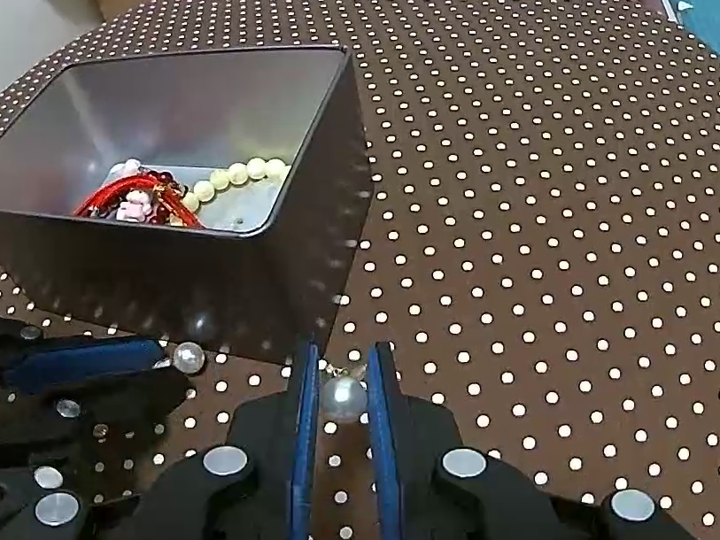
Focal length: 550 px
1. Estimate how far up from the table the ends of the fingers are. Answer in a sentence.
I'd estimate 1.9 inches.
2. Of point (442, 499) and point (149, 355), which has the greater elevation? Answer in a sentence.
It's point (442, 499).
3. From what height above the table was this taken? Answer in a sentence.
The camera is at 6.5 inches.
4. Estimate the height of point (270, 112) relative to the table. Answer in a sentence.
It's 1.8 inches up.
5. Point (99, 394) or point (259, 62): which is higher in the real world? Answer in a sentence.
Point (259, 62) is higher.
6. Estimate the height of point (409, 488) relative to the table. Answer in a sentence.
It's 3.2 inches up.
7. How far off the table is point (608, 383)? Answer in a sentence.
Its height is 0.0 inches.
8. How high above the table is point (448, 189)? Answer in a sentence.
It's 0.0 inches up.
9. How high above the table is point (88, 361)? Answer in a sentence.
Its height is 1.3 inches.
